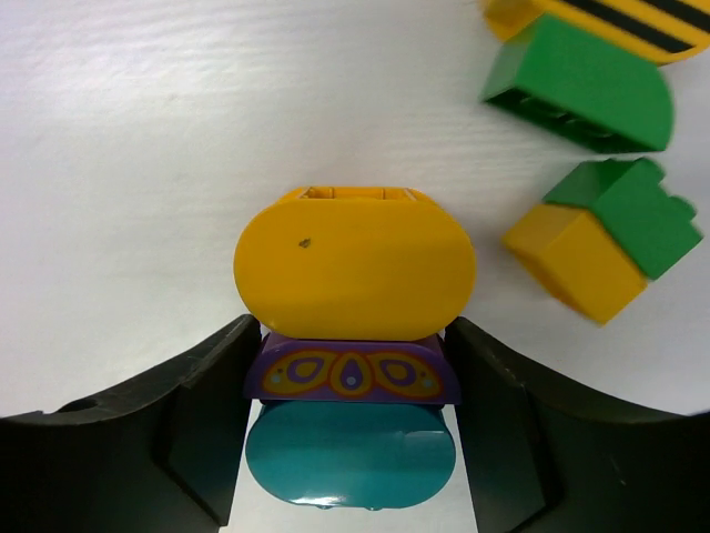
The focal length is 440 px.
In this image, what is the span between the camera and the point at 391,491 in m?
0.120

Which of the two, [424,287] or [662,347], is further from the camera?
[662,347]

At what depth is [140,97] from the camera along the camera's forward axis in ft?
0.463

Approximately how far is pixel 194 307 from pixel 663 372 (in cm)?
17.8

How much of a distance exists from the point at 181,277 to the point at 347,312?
0.073 m

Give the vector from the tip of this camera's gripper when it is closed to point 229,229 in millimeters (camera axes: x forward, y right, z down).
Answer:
(2, -42, -33)

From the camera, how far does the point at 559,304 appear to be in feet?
0.519

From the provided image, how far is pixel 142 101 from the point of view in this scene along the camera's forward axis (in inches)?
5.57

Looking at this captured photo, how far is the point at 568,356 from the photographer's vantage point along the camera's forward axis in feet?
0.535

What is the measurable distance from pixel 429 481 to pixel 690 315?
0.118 m

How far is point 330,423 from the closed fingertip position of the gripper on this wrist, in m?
0.039

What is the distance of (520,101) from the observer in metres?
0.123

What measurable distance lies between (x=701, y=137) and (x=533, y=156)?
0.057m

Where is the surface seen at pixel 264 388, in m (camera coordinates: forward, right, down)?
(0.114, -0.023, 0.032)

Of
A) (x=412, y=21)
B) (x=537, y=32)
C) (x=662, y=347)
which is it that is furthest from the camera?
(x=662, y=347)

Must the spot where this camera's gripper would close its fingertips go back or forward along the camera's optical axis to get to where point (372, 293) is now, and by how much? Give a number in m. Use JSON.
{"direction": "back", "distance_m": 0.037}

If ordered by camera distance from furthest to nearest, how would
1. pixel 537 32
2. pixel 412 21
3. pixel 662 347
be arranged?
pixel 662 347 > pixel 412 21 > pixel 537 32

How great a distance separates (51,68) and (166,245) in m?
0.066

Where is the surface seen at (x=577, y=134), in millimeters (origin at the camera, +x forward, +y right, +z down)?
(134, 70, -40)

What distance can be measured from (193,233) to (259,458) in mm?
77

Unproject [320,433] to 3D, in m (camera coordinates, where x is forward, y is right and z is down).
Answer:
(0.117, -0.008, 0.045)

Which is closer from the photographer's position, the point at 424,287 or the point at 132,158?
the point at 424,287

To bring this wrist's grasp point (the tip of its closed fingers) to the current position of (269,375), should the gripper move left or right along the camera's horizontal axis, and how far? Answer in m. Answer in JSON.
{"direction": "left", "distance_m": 0.022}

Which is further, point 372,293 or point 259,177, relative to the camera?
point 259,177

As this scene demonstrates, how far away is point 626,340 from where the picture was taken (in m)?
0.162

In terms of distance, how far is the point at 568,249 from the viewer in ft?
0.401

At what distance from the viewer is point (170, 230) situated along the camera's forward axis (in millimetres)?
151
